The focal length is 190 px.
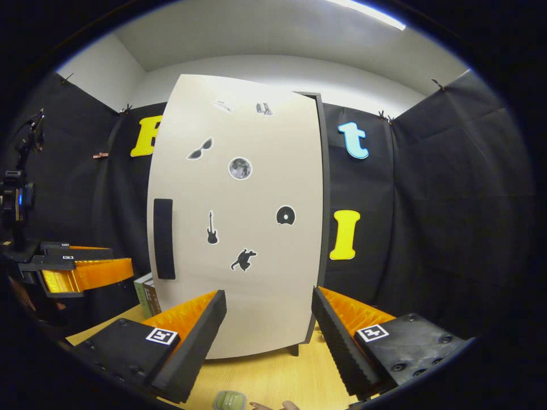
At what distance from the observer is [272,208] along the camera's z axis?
1.093ft

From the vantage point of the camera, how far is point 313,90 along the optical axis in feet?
3.150

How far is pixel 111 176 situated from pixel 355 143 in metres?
1.368

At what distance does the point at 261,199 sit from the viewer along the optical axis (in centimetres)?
32.5

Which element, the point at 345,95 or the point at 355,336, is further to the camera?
the point at 345,95

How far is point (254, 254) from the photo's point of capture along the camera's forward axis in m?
0.316

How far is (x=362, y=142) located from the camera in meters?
0.913

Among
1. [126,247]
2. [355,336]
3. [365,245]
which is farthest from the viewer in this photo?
[365,245]

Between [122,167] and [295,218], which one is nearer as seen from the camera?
[295,218]

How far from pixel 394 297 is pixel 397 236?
41.3 centimetres

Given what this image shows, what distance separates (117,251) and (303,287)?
3.080ft

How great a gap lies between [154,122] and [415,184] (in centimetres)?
146.3

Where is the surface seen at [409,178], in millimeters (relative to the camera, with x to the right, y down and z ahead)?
(762, -172, 802)

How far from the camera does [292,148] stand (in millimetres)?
355

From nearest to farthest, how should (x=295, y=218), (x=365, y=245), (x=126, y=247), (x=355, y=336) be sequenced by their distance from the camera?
(x=355, y=336) < (x=295, y=218) < (x=126, y=247) < (x=365, y=245)

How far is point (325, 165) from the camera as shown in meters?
0.384

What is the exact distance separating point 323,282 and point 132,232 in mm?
867

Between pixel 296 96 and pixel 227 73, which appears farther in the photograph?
pixel 227 73

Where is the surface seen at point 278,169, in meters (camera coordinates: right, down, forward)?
(0.010, -0.076, 0.340)

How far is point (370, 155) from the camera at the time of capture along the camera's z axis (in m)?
0.906

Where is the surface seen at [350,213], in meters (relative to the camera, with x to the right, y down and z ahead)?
(0.398, 0.047, 0.884)

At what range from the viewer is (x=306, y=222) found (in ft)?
1.186

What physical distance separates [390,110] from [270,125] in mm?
1276
